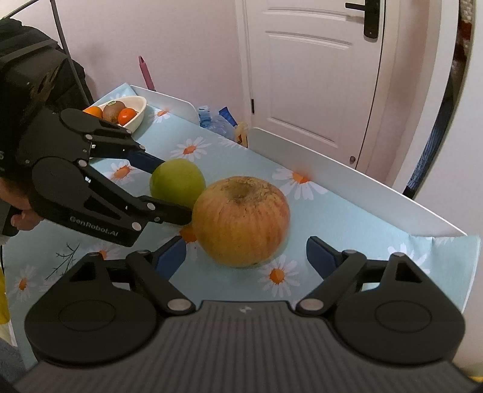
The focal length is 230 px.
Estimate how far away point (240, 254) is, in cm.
14.5
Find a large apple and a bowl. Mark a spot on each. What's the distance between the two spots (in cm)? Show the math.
Large apple: at (240, 221), depth ≈ 14.1 cm
Bowl: at (138, 102), depth ≈ 39.5 cm
Gap in the image plane ≈ 28.2 cm
Depth gap = 39.5 - 14.1 = 25.4 cm
Total distance = √(gap in the image plane² + depth gap²) = √(28.2² + 25.4²) = 38.0 cm
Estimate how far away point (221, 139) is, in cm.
30.6
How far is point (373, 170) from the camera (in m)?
1.103
